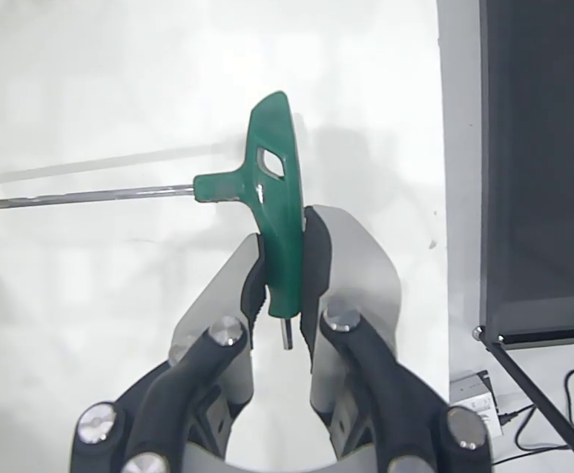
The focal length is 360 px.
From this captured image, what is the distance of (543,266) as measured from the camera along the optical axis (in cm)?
73.5

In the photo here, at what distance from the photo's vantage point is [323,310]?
86mm

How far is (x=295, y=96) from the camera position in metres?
0.153

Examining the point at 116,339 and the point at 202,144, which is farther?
the point at 116,339

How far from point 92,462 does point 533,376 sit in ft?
3.488

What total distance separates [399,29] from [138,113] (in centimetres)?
12.0

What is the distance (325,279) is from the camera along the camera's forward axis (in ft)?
0.316

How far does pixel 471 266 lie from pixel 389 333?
819mm

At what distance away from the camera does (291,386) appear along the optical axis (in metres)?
0.198

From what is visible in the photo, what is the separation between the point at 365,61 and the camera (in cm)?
14.8

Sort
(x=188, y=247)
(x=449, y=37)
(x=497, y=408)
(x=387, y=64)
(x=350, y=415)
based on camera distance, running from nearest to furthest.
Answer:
(x=350, y=415), (x=387, y=64), (x=188, y=247), (x=449, y=37), (x=497, y=408)

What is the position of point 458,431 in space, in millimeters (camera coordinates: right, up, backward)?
(33, -38, -67)

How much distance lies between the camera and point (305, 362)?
0.633 feet

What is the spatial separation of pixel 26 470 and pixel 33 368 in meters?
0.087

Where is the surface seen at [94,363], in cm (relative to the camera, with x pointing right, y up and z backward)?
(-11.0, -7.2, -19.8)

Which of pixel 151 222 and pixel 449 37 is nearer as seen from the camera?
pixel 151 222

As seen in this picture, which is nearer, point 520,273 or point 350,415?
point 350,415

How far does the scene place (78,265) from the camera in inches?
7.12

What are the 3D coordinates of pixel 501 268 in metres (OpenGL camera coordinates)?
(0.465, -0.069, -0.747)

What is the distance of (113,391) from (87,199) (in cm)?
11.3

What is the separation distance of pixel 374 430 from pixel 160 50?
6.34 inches

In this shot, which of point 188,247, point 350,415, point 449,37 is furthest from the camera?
point 449,37

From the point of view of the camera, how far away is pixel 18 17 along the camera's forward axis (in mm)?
147
